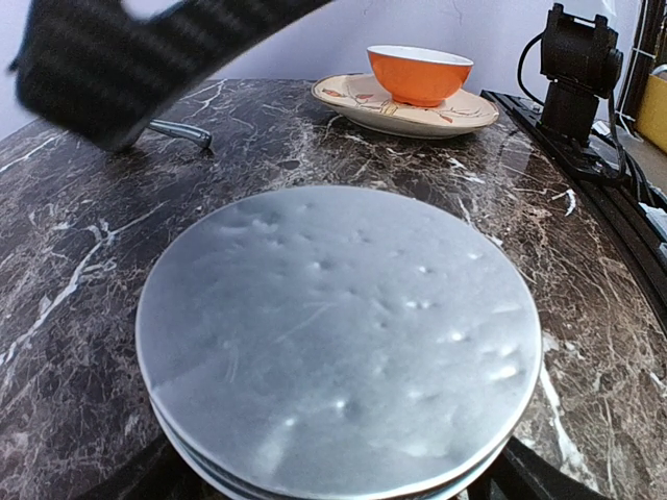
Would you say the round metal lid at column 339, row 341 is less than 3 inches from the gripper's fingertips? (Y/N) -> Y
